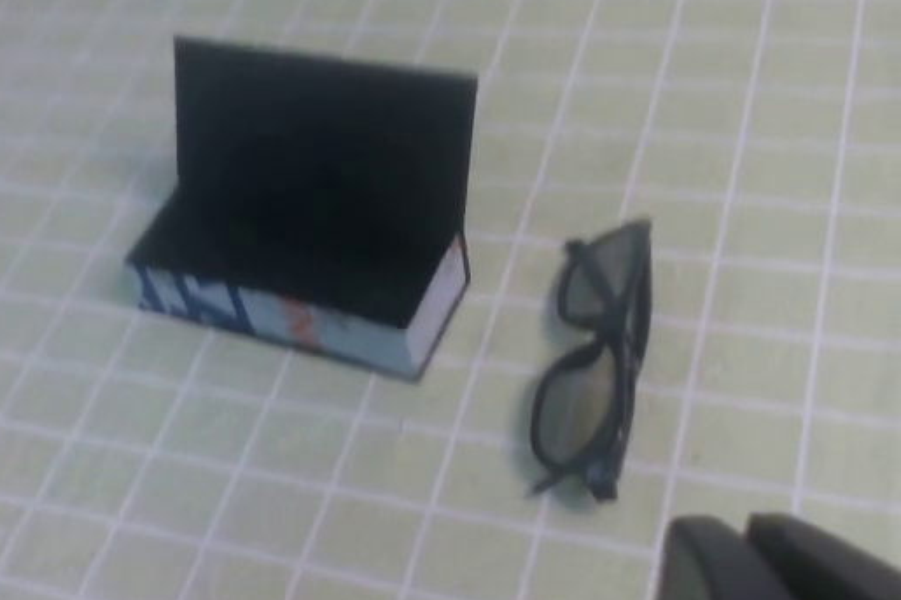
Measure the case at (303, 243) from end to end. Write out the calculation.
Actual span ≈ 13.9 cm
Endpoints: (281, 344), (344, 61)
Apparent span = √((344 - 281)² + (344 - 61)²) = 290 px
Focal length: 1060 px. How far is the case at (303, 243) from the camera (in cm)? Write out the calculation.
Distance = focal length · actual span / apparent span = 1060 · 13.9 / 290 = 50.8 cm
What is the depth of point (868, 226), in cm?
50.4
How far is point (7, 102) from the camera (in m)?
0.721
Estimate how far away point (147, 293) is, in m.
0.562
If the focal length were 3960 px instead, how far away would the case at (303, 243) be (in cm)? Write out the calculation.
Distance = focal length · actual span / apparent span = 3960 · 13.9 / 290 = 189.8 cm
